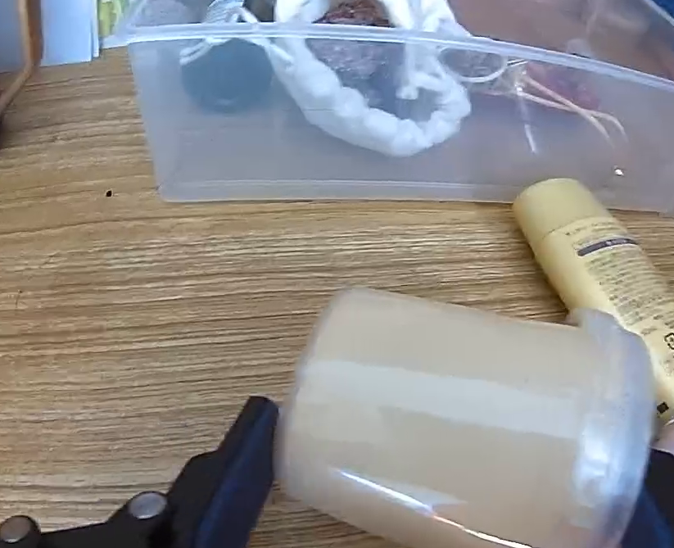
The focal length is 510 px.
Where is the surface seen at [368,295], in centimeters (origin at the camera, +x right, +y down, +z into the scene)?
(0.7, 0.4, 10.6)

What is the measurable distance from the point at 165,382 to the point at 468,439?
3.75 inches

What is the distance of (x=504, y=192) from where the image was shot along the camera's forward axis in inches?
7.76

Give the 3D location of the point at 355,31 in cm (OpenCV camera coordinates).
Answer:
(0.3, -6.9, 13.3)

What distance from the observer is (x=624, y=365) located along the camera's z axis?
3.19 inches

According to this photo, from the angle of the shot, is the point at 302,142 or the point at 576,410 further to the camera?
the point at 302,142

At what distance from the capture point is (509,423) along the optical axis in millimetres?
81

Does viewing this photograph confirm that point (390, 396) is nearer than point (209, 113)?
Yes

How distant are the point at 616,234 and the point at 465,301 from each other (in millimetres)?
62

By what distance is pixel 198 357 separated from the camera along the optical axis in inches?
5.84

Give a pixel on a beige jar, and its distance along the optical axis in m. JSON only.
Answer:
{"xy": [458, 441], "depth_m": 0.083}

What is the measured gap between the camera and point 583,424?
7.6 cm

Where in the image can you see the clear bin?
(434,129)

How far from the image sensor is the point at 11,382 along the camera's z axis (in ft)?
0.440

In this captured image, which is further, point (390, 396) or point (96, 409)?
point (96, 409)

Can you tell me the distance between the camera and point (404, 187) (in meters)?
0.191

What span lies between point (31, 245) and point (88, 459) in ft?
0.288

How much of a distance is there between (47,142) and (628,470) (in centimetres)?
24.9

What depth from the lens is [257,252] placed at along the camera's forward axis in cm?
17.6
